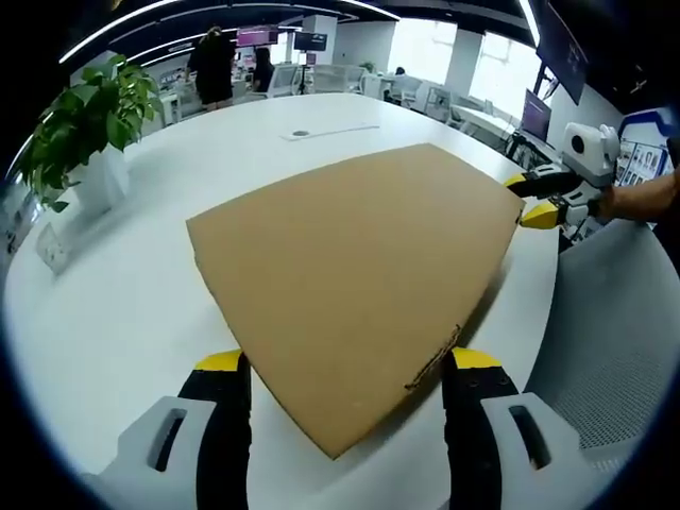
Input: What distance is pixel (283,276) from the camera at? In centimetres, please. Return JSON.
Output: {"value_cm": 9.8}
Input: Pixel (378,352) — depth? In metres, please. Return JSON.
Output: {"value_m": 0.081}
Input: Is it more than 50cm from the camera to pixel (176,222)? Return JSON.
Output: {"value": false}
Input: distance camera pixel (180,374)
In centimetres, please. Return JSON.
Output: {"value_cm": 13.0}
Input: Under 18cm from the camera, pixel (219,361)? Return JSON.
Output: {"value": true}
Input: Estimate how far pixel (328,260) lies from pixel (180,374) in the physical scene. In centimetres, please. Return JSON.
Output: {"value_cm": 16.9}
